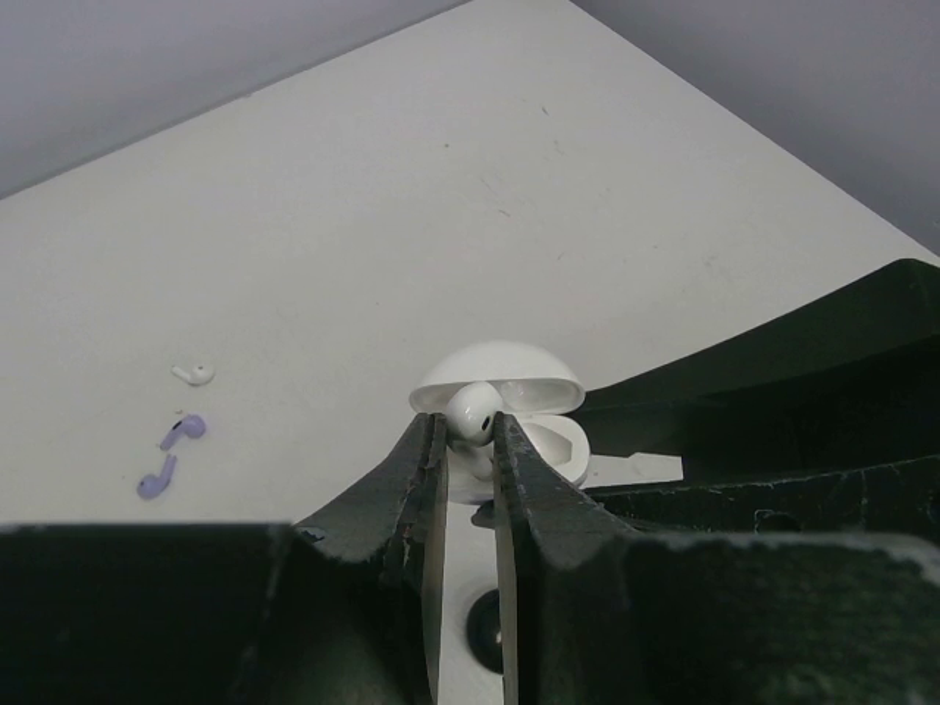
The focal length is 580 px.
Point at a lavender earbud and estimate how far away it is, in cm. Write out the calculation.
Pixel: (191, 426)
Endpoints: (165, 437), (205, 421)
Apparent size = √((205 - 165)² + (437 - 421)²) = 43 px
True size ≈ 2.9 cm
Depth = focal length × true size / apparent size = 580 × 2.9 / 43 = 39.1 cm
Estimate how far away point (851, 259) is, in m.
0.52
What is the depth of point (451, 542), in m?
0.39
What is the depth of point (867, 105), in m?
0.55
